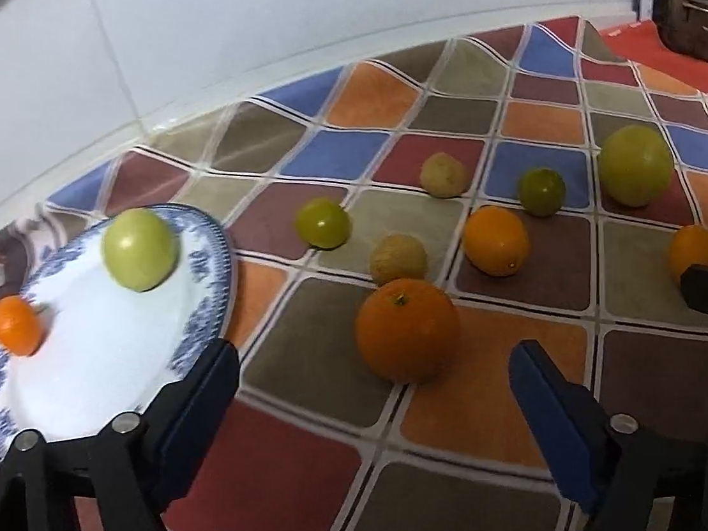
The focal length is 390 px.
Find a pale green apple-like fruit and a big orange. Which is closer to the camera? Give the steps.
Pale green apple-like fruit: at (140, 250), depth ≈ 19.6 cm
Big orange: at (406, 330), depth ≈ 13.5 cm
Depths: 13.5 < 19.6
Closer: big orange
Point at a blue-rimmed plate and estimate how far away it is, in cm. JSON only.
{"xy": [215, 281], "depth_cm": 19.4}
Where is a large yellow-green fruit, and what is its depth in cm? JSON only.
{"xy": [635, 166], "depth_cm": 18.0}
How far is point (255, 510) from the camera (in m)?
0.117
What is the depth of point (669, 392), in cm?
12.0
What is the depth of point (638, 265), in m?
0.171
